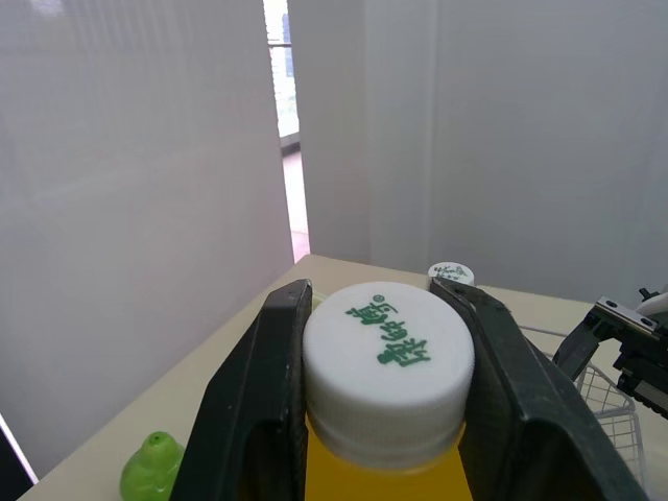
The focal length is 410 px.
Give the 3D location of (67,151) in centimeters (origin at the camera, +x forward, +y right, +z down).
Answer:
(55.4, -36.4, -13.4)

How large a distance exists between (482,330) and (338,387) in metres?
0.026

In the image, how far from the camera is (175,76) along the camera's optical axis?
66.0 centimetres

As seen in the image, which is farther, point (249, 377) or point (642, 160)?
point (642, 160)

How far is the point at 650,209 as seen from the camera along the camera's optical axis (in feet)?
2.802

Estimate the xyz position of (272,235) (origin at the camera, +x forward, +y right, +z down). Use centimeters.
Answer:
(93.5, -14.1, -3.4)

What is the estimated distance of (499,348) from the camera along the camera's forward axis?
0.066 metres

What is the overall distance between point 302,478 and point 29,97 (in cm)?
61.7

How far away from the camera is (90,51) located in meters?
0.547

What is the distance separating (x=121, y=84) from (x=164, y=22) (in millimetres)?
124

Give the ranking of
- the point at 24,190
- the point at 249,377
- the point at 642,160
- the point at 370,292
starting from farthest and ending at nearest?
the point at 642,160 > the point at 24,190 > the point at 370,292 > the point at 249,377

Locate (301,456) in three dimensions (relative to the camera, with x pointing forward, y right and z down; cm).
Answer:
(6.6, -0.6, 3.3)

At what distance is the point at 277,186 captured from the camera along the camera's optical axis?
915 mm

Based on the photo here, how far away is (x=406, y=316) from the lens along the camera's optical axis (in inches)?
2.98

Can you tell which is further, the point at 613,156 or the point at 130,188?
the point at 613,156

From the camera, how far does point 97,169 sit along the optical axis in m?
0.593

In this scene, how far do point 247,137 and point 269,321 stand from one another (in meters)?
0.797

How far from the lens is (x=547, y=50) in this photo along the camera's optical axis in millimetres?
828

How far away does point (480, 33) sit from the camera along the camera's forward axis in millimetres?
864

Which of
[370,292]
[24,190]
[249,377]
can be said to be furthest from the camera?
[24,190]

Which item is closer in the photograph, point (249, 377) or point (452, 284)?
point (249, 377)

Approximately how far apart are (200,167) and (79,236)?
0.232m
